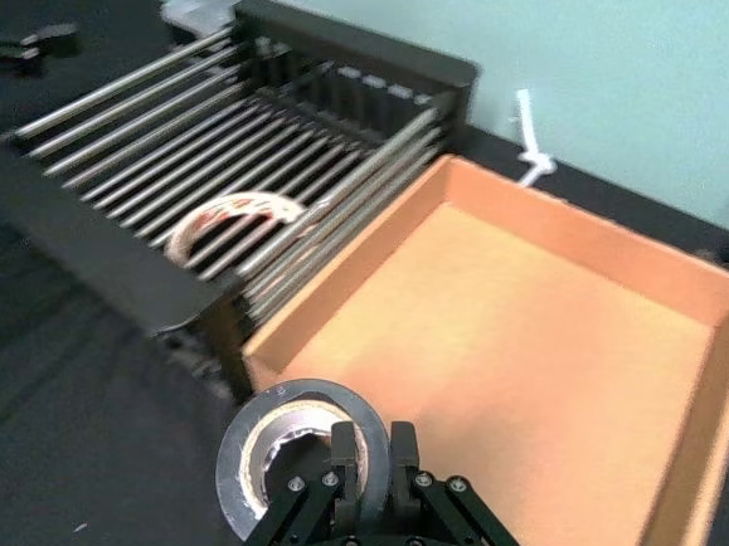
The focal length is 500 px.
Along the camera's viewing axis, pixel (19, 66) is 29.9 cm out.
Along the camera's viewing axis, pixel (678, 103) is 33.8 cm out.
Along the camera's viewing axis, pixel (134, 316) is 19.3 cm out.
